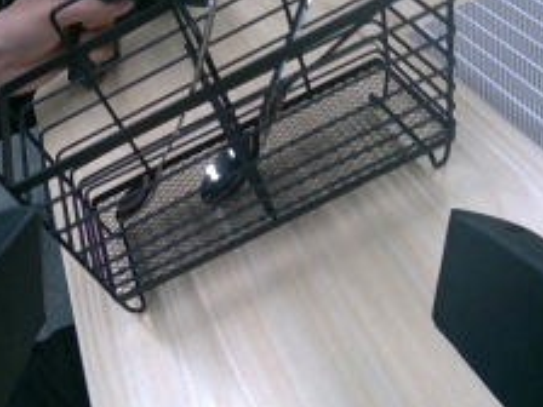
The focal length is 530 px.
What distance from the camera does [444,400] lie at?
0.799 ft

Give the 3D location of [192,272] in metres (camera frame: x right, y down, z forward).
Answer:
(-0.048, 0.041, 0.313)

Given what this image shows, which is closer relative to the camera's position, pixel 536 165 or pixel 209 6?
pixel 536 165

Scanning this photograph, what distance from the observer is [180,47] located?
0.455m

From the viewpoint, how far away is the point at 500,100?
1.089ft

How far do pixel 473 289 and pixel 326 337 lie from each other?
182 millimetres

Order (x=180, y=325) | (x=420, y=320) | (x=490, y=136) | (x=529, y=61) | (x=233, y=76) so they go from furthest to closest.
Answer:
(x=529, y=61) → (x=490, y=136) → (x=180, y=325) → (x=420, y=320) → (x=233, y=76)

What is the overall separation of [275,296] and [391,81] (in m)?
0.166

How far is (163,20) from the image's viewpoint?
48.8 centimetres

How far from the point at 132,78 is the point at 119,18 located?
0.189 ft

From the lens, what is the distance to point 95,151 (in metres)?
0.200

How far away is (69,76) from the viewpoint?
1.463 ft

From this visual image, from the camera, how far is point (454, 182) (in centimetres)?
30.7

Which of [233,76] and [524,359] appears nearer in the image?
[524,359]

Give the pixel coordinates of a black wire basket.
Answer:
(246, 112)

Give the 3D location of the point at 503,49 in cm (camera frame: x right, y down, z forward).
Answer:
(14.3, -9.7, 35.4)

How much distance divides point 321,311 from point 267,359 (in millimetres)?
37

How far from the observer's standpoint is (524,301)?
85mm
